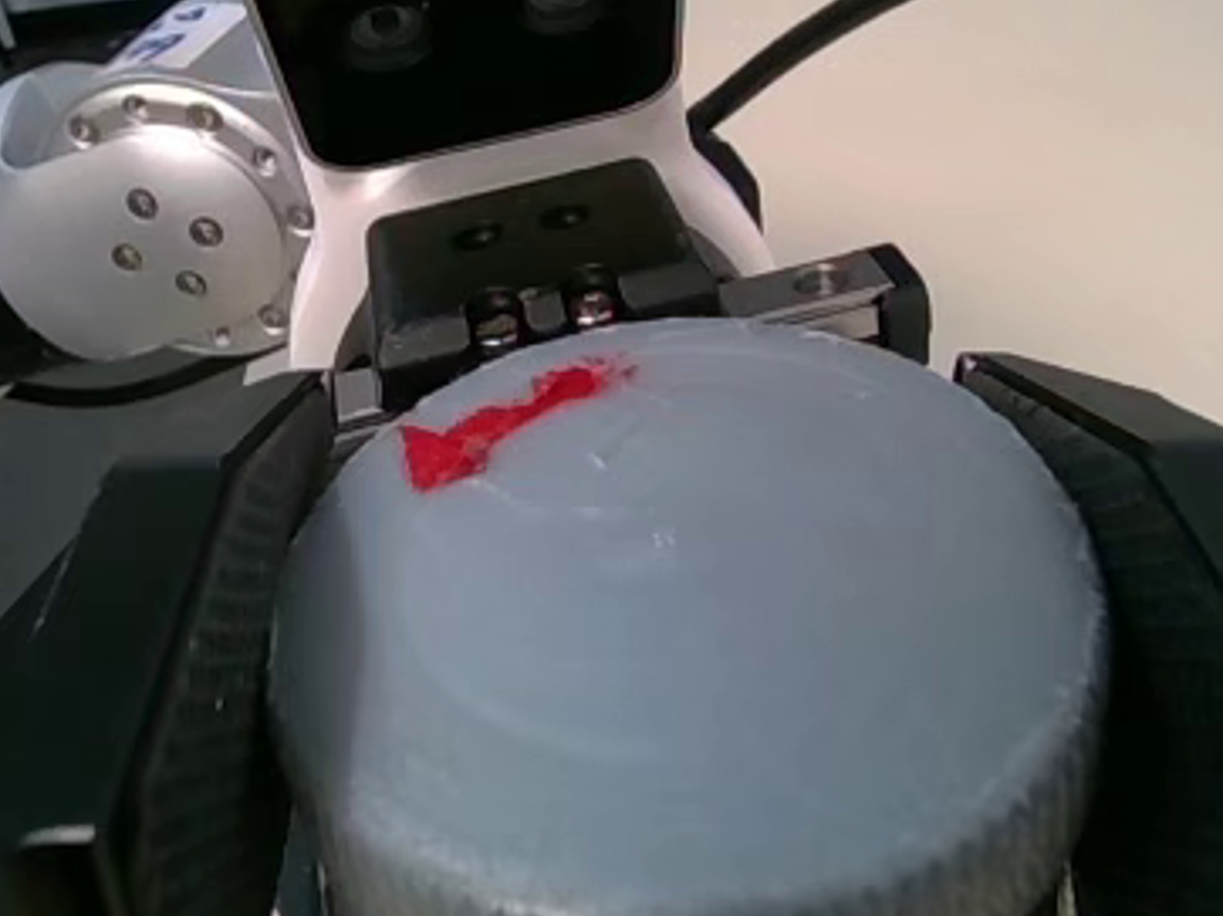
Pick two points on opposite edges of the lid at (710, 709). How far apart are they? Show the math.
Physical size ≈ 4.4 cm
Opposite edges: (275, 709), (1103, 709)
Size in the image = 1103 - 275 = 828 px
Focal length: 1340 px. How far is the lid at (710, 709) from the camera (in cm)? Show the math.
Distance = focal length * physical size / size in the image = 1340 * 4.4 / 828 = 7.1 cm
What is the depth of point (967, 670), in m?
0.068
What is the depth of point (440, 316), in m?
0.137
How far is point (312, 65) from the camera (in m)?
0.141
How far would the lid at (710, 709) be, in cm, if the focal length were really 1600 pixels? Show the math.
Distance = focal length * physical size / size in the image = 1600 * 4.4 / 828 = 8.5 cm
